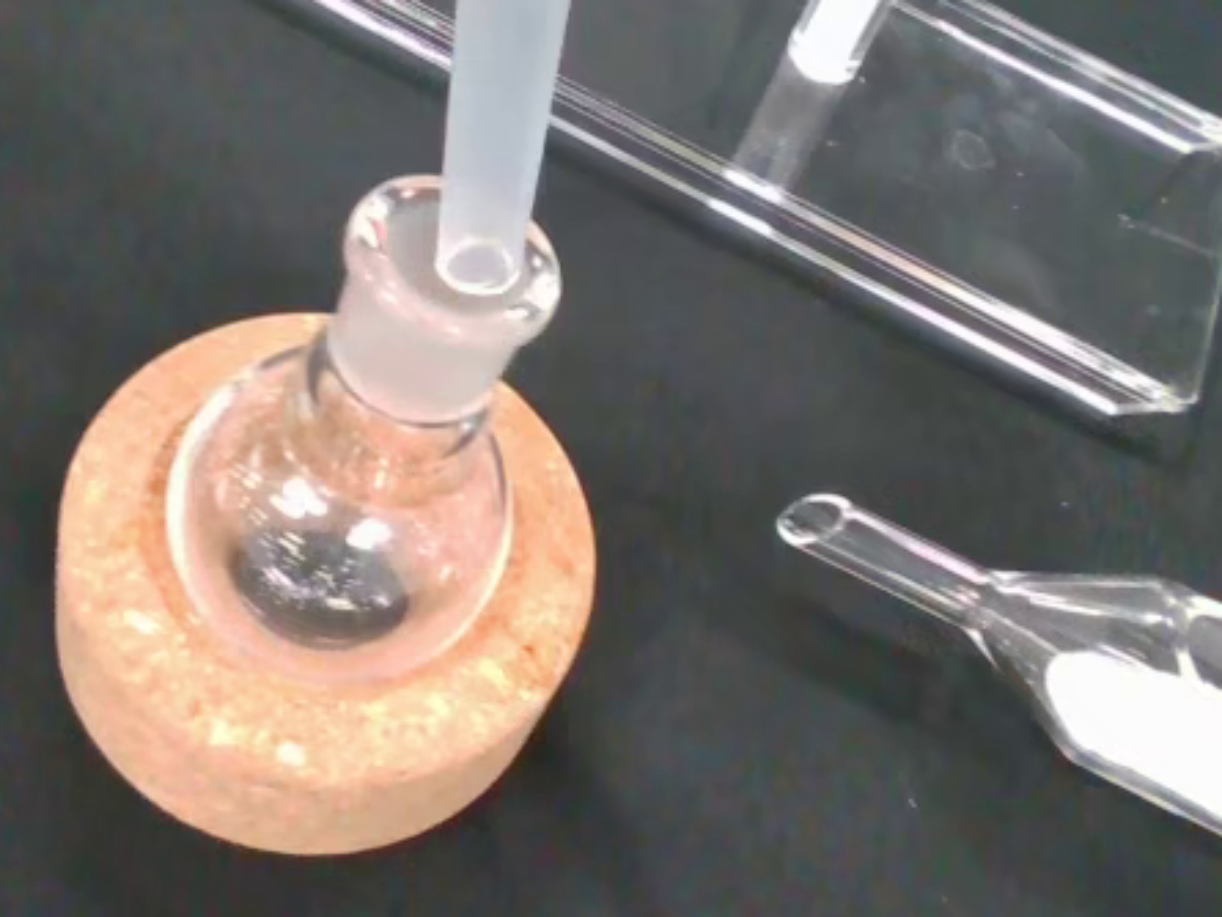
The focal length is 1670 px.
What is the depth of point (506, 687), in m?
0.237
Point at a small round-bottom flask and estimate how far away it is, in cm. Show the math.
Pixel: (336, 484)
Edge pixels: (245, 372), (509, 500)
Span in pixels = sqrt((509 - 245)^2 + (500 - 372)^2) = 293 px
True span: about 4.2 cm
Depth = focal length * true span / span in pixels = 1670 * 4.2 / 293 = 23.9 cm
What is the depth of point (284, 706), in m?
0.226
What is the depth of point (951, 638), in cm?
29.9
